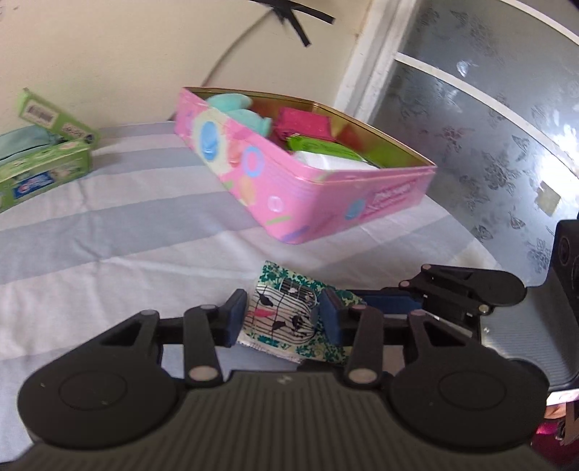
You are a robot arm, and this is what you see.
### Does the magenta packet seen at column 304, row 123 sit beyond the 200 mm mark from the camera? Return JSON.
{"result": true}

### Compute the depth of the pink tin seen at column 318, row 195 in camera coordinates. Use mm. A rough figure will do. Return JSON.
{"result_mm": 208}

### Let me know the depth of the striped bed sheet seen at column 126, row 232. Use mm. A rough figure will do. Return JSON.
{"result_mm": 188}

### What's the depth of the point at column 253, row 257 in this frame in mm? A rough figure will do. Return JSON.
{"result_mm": 209}

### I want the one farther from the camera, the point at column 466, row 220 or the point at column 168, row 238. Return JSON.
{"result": "point at column 466, row 220"}

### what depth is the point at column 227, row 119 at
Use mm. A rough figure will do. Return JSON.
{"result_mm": 252}

